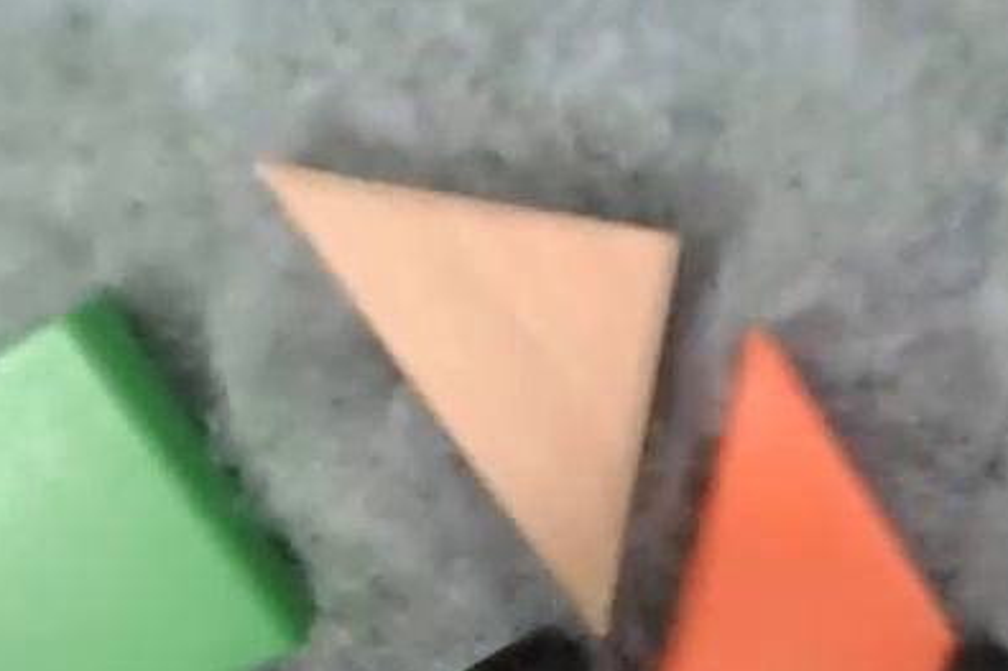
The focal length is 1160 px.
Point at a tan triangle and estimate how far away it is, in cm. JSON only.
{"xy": [514, 325], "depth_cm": 9.3}
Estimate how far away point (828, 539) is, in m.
0.10
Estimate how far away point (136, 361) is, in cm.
10.0
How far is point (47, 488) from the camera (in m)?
0.10
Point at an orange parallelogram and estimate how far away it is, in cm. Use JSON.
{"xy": [794, 634], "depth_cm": 10.7}
